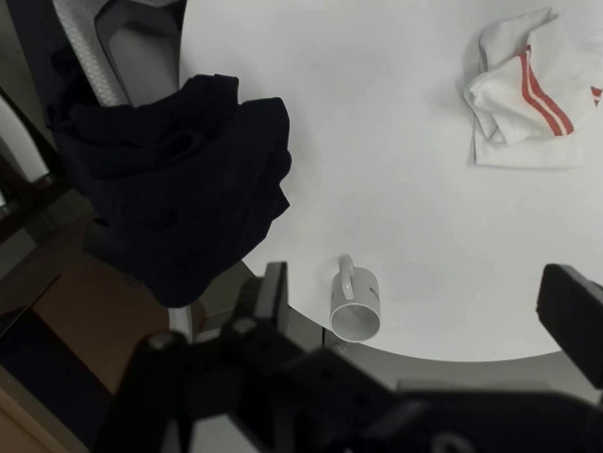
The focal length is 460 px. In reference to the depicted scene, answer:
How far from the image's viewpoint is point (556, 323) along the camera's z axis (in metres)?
0.147

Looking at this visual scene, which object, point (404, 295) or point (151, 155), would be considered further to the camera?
point (404, 295)

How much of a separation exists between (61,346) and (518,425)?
1416mm

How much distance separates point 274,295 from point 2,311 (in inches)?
58.71

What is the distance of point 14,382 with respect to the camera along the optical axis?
1138 mm

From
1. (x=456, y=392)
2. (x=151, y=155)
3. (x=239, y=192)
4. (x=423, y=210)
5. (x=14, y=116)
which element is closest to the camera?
(x=456, y=392)

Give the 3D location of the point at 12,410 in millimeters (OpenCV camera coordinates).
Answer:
(-683, 437, 1131)

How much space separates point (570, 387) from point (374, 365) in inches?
19.08

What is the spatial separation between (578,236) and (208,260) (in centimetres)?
60.1

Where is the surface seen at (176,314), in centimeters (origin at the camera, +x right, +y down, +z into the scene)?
(-12.1, 8.6, 45.6)

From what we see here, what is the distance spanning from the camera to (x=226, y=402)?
0.118 metres

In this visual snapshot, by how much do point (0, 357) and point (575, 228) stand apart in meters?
1.272

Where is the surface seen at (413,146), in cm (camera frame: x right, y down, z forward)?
(16.8, -12.0, 68.2)

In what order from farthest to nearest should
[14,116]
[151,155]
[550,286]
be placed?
[14,116]
[151,155]
[550,286]

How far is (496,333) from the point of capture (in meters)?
0.840

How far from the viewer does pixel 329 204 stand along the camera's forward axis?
2.471ft

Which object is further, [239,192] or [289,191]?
[289,191]

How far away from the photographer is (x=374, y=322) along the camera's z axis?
30.36 inches

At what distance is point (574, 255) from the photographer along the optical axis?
73.3 centimetres

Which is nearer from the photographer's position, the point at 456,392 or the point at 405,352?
the point at 456,392

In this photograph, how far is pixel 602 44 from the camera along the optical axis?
1.865 feet

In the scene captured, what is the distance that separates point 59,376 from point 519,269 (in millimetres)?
1151

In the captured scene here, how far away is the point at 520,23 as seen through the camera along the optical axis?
0.567 m
